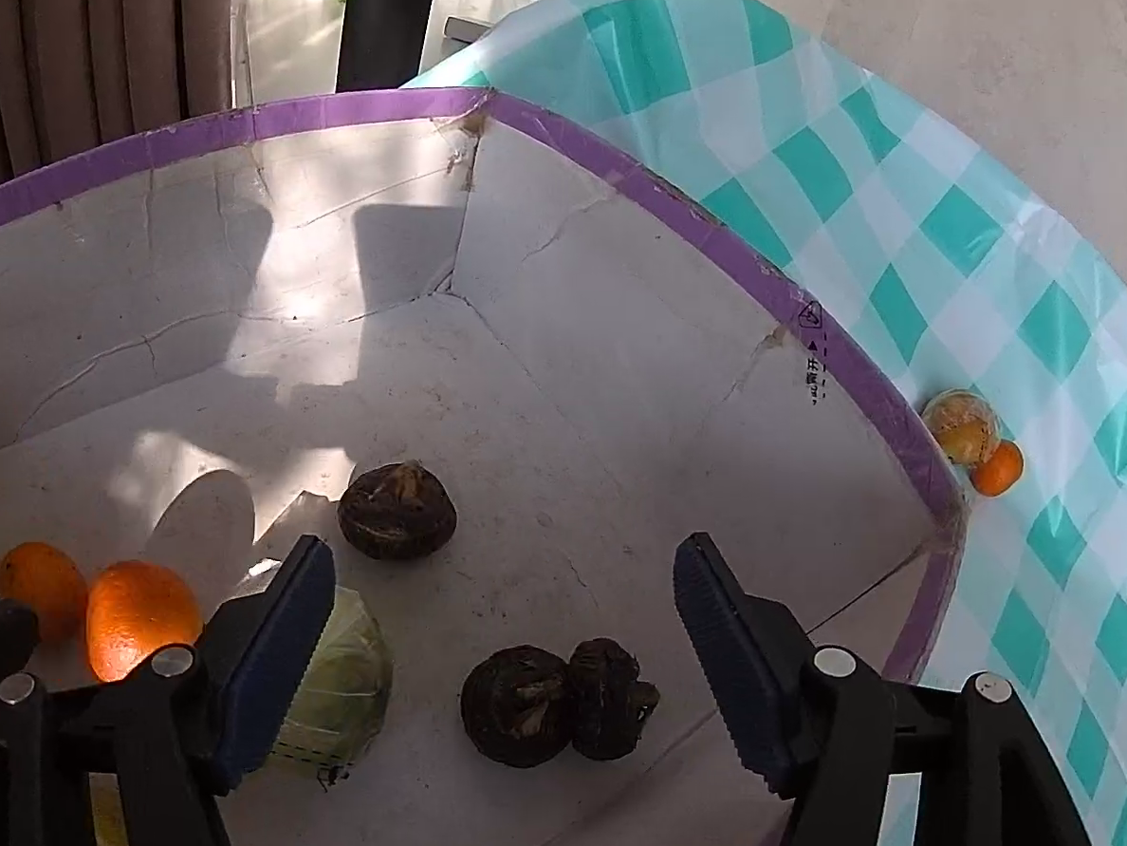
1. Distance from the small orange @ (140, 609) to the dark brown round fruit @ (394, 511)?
0.096 meters
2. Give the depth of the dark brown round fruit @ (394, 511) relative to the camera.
0.204 meters
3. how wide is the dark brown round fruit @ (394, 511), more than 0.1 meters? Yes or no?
no
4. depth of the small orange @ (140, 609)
0.135 meters
